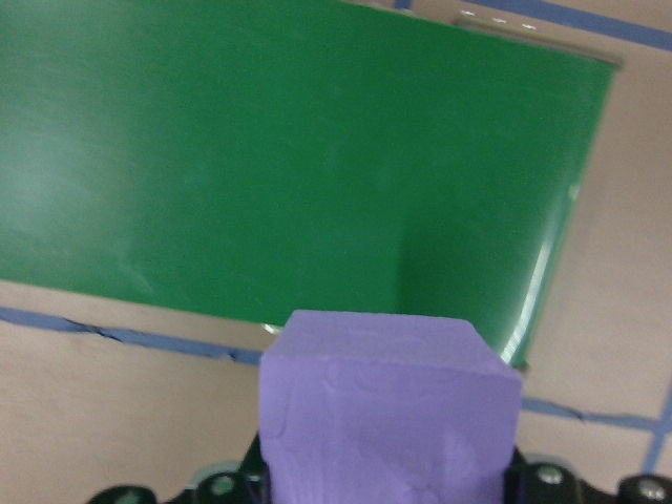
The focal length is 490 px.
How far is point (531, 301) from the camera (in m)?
0.26
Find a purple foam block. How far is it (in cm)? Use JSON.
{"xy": [389, 408], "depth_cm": 13.1}
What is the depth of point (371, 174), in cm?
23.3
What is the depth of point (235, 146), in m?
0.23
